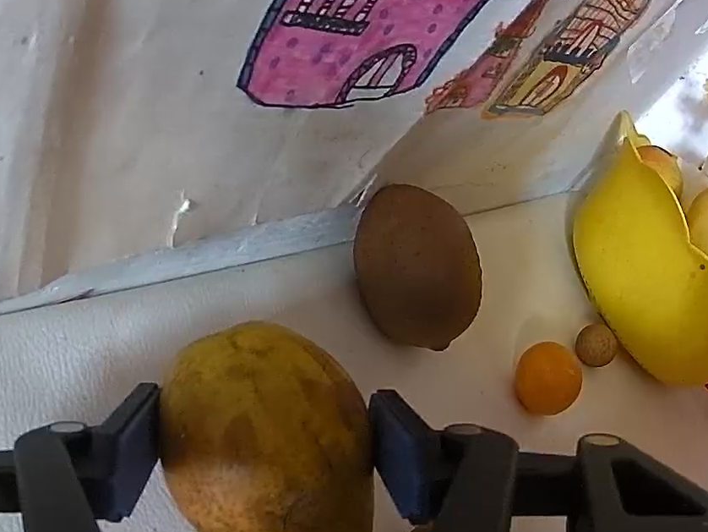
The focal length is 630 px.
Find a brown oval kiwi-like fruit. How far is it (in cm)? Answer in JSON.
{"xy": [416, 261], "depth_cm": 22.6}
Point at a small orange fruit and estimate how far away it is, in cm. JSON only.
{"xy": [547, 380], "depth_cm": 26.5}
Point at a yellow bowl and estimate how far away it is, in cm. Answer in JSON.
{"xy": [670, 307], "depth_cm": 33.4}
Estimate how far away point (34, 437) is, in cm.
10.1
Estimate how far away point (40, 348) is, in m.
0.160
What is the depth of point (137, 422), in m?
0.123
